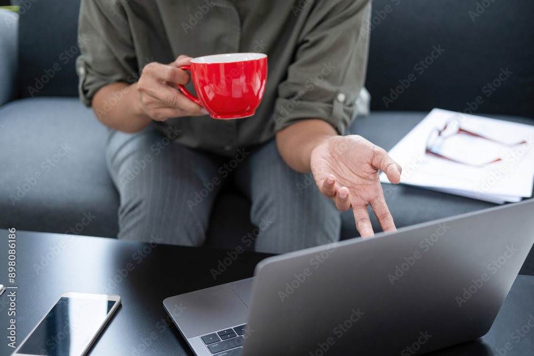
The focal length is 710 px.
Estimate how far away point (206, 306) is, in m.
0.803
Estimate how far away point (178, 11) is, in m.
1.093
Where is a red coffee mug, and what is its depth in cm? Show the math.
Position in the image: (228, 84)
Edges: (179, 87), (266, 79)
Span in pixels = √((266 - 179)² + (87 - 79)²) = 87 px
Physical span ≈ 11.1 cm
Depth = focal length × physical span / span in pixels = 710 × 11.1 / 87 = 90.6 cm
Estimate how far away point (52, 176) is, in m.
1.286
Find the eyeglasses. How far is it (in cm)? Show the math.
Position in the image: (458, 130)
Edges: (428, 139), (525, 143)
Span in pixels = √((525 - 428)² + (143 - 139)²) = 97 px
Physical span ≈ 18.4 cm
Depth = focal length × physical span / span in pixels = 710 × 18.4 / 97 = 134.7 cm
